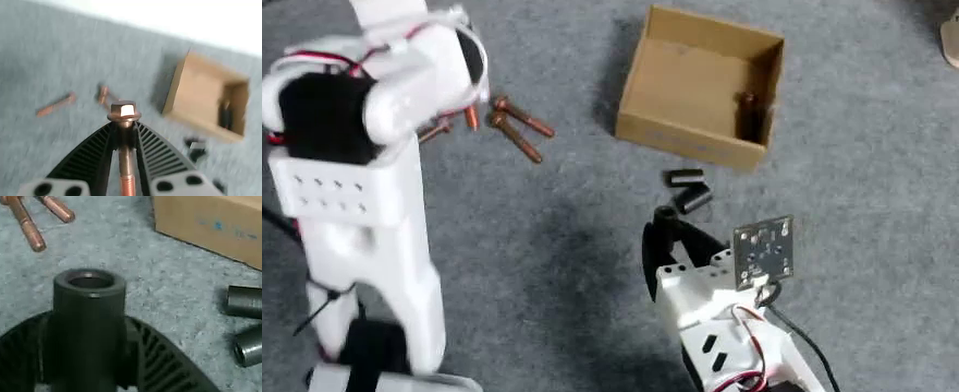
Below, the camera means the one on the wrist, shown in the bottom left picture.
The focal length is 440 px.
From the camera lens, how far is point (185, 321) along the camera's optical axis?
0.892ft

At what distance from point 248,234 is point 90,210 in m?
0.13

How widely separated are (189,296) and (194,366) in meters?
0.18

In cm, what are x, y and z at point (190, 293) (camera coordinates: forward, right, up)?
(28.3, 3.7, 0.1)

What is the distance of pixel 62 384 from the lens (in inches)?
4.72

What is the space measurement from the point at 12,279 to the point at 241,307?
0.15 metres

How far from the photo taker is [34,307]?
29.1cm

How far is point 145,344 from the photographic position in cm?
11.8

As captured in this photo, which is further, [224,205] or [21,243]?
[21,243]

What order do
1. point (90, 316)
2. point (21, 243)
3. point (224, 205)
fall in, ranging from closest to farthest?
point (90, 316)
point (224, 205)
point (21, 243)

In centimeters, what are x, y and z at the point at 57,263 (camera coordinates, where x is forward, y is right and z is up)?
(31.2, -5.2, 2.1)

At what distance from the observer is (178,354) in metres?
0.11

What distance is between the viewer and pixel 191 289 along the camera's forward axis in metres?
0.28

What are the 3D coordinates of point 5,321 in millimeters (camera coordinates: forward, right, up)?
(287, -81, -18)

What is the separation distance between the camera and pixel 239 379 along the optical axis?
24.6 cm

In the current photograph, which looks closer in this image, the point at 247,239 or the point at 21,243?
the point at 247,239

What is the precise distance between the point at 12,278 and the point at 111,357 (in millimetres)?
207

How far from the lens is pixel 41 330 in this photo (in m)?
0.12

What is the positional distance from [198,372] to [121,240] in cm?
22.1

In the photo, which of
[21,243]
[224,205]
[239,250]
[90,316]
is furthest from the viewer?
[21,243]

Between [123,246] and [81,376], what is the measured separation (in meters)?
0.20

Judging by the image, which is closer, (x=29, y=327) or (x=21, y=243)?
(x=29, y=327)

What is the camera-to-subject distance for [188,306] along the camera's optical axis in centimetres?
27.8
